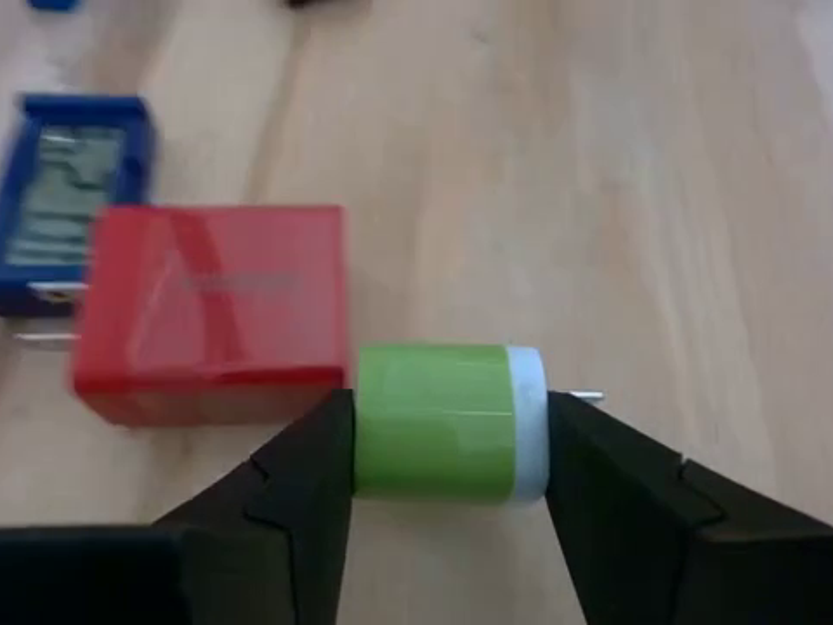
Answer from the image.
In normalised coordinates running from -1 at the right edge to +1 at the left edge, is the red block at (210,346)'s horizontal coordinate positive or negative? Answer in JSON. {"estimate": "positive"}
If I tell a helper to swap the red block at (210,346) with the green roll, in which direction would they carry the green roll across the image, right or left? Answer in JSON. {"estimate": "left"}
